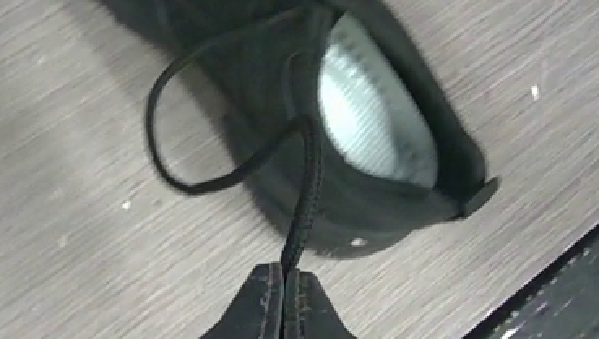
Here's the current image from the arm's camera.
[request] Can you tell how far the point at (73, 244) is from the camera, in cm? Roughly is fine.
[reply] around 33cm
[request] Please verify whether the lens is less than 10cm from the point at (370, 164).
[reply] no
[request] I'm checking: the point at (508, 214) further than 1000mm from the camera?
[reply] no
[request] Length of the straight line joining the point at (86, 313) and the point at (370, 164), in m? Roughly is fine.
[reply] around 0.15m
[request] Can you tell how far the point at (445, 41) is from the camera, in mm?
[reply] around 405mm
